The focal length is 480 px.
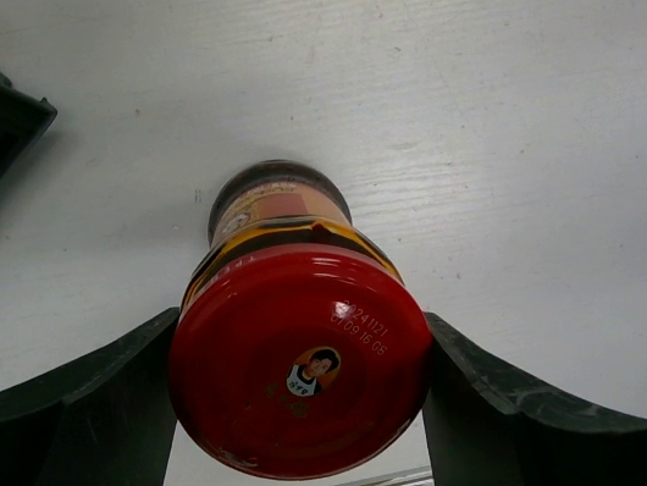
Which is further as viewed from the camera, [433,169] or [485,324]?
[485,324]

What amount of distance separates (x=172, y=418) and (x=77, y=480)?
5.1cm

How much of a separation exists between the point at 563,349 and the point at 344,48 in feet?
0.714

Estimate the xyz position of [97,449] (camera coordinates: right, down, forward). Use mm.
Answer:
(-42, 38, 86)

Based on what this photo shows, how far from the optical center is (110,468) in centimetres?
9.1

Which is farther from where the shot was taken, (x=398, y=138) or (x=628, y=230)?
(x=628, y=230)

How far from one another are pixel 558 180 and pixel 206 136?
180 mm

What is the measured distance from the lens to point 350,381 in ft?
0.383

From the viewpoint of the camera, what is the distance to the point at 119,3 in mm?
202

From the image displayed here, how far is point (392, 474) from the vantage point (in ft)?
1.011

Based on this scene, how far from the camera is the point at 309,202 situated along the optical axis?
17.5 cm

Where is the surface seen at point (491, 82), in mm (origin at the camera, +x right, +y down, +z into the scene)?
(80, -76, 232)

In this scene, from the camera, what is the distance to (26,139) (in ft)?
0.610

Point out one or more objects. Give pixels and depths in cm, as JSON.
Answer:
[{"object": "red cap", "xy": [298, 379], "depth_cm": 11.5}]

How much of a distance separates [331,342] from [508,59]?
0.596ft

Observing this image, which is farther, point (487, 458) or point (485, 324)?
point (485, 324)

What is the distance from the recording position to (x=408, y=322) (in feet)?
0.376

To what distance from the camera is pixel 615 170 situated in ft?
0.838
